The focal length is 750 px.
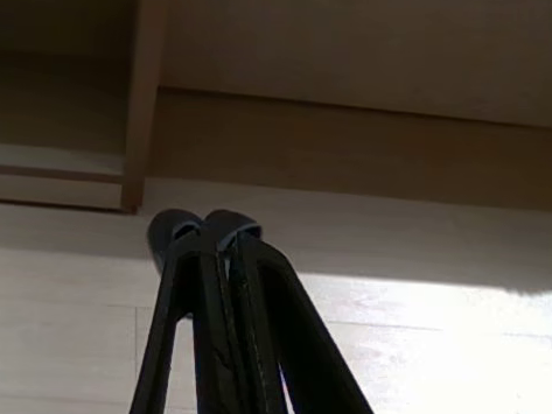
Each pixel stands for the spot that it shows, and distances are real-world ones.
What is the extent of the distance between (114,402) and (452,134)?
3.852ft

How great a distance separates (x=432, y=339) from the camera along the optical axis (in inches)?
46.96

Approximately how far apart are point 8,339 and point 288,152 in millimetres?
787

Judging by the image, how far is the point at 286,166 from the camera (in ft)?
5.121

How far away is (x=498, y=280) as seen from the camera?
137.0cm

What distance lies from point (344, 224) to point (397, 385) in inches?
15.96

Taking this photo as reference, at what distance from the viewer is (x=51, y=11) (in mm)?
1588

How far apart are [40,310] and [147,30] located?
0.442 m

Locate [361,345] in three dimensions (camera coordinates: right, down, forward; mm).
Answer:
(123, 209, 1145)

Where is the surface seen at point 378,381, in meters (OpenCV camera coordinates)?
(0.142, 0.250, 1.085)

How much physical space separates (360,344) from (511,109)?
1006 mm

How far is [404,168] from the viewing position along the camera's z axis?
64.99 inches

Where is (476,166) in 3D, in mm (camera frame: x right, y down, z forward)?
(425, -84, 1726)

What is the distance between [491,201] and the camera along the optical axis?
1604 millimetres

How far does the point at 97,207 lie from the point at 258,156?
1.290 ft

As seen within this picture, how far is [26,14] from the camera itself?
158.1 centimetres

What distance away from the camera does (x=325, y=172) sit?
1.573 metres

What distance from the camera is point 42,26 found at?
1599 millimetres
